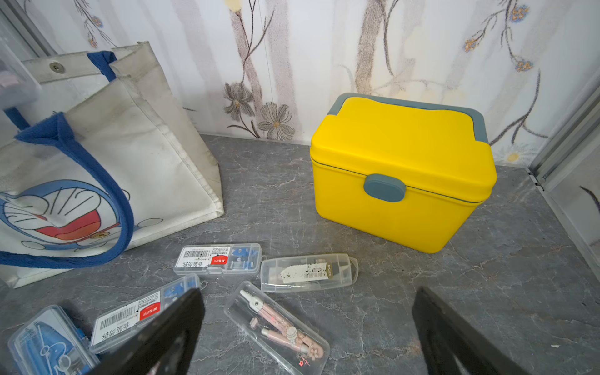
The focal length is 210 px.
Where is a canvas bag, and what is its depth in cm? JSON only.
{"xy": [67, 198], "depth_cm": 23.3}
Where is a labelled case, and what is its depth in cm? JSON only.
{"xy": [305, 272], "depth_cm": 29.7}
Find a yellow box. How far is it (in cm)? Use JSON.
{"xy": [405, 168], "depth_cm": 23.6}
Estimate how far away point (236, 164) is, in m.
0.496
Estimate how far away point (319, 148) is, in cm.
27.3
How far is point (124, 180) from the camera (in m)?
0.267
